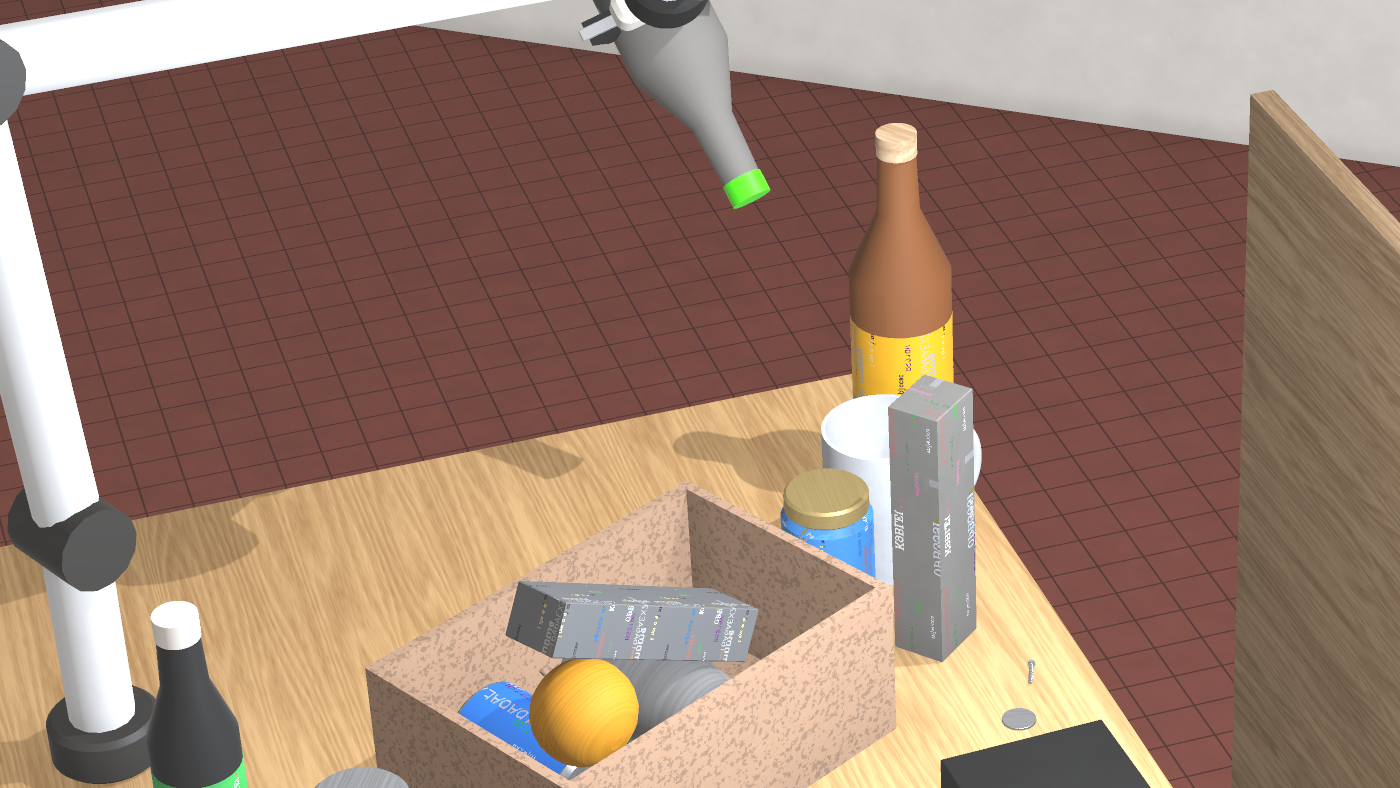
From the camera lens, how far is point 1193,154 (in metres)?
4.93

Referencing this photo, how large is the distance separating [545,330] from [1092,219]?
71.2 cm

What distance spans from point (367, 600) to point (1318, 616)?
0.81 metres

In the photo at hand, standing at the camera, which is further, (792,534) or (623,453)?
(623,453)

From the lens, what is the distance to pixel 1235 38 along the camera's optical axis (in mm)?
4871

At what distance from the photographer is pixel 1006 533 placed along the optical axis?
422.1cm

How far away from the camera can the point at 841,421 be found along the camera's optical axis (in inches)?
111.17

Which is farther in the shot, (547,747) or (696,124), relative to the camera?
(696,124)

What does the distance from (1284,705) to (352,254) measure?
1.88 meters

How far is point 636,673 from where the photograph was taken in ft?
8.49

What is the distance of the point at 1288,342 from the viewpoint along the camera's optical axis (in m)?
3.08

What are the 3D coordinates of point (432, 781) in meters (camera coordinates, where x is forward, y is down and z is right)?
(2.550, 0.258, -0.178)

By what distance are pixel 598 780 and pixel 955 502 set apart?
0.38 meters

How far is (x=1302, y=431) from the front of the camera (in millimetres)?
3087

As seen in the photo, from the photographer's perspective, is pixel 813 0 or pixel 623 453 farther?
pixel 813 0

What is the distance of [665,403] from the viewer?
4.49m

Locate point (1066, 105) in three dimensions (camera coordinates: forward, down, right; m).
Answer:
(5.018, -0.378, 0.480)
